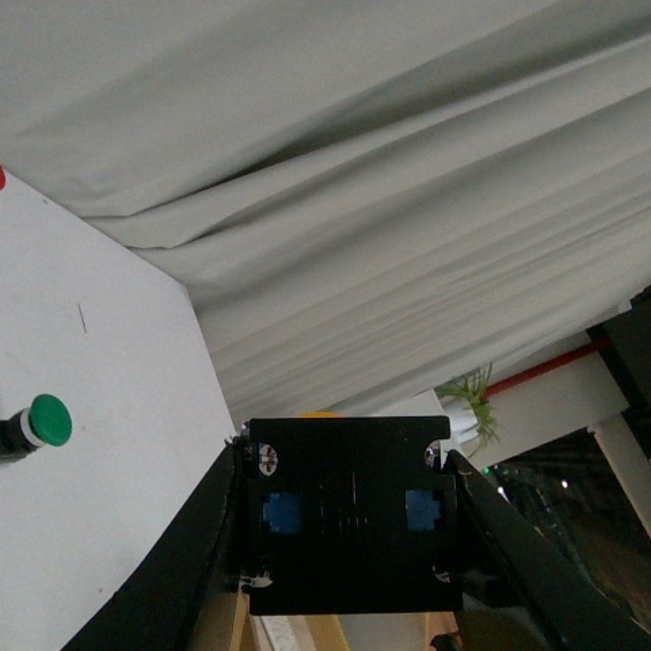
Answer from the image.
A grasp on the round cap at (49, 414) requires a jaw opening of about 3.0 centimetres.
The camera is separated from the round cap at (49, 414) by 37.5 centimetres.
